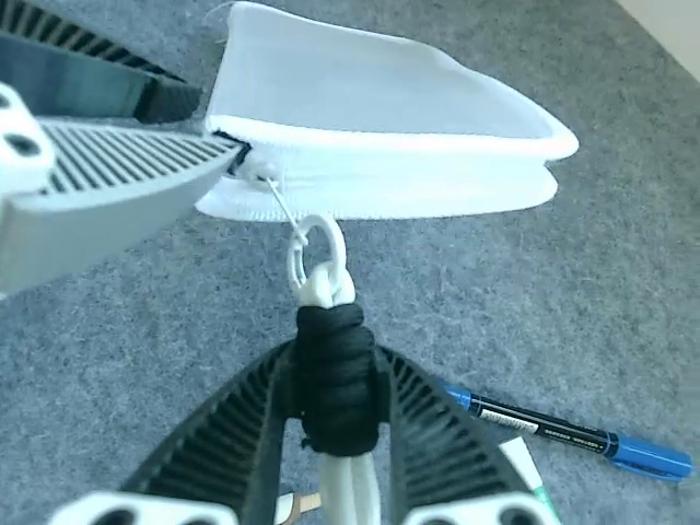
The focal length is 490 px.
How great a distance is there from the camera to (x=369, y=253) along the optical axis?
0.876ft

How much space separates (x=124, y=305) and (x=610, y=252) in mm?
274

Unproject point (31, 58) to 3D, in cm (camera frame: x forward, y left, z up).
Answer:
(11.5, 7.7, 4.8)

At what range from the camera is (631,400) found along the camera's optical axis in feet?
0.863

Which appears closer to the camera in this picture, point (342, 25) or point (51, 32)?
point (51, 32)

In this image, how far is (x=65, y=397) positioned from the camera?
0.211m

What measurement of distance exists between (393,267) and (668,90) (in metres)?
0.285

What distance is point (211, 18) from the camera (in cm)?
32.0

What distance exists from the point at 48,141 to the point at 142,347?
151 millimetres

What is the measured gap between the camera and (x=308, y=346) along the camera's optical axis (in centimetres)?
11.8

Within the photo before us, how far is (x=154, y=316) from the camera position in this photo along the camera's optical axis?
0.764ft

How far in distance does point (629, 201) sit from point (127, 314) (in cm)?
30.6

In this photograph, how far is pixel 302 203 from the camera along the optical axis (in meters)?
0.170

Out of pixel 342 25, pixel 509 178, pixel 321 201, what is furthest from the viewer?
pixel 342 25

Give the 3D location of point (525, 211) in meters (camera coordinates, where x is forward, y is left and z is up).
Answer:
(0.303, -0.100, 0.031)

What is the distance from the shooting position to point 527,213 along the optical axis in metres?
0.303

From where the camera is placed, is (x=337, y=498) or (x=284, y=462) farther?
(x=284, y=462)

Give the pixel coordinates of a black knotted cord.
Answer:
(337, 377)
